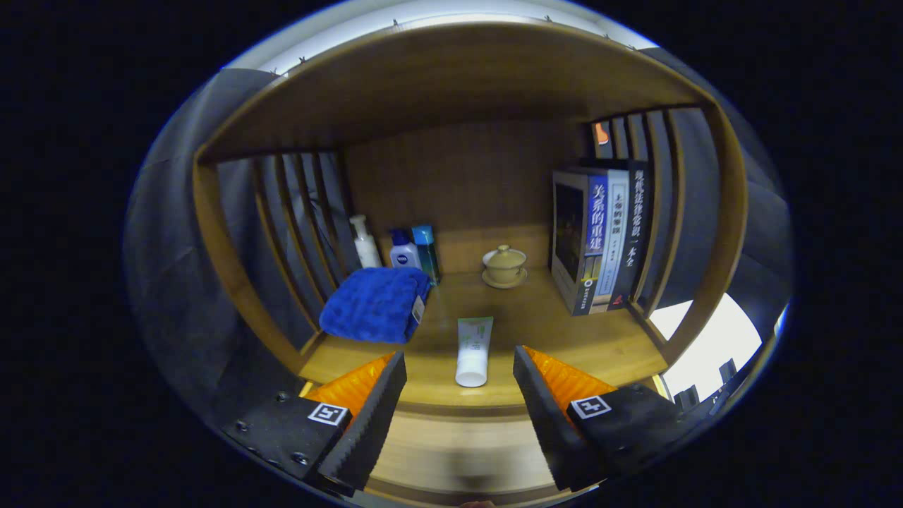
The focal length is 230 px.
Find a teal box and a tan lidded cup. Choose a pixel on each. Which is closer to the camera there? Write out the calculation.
Teal box: at (427, 252), depth ≈ 47.1 cm
Tan lidded cup: at (504, 266), depth ≈ 42.2 cm
Comparison: 42.2 < 47.1
Answer: tan lidded cup
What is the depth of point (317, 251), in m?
0.38
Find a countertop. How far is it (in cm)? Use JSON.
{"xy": [606, 346], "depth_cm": 26.1}
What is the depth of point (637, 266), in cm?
27.9
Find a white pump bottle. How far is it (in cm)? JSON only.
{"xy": [365, 241], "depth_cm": 48.4}
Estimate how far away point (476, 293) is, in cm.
45.6
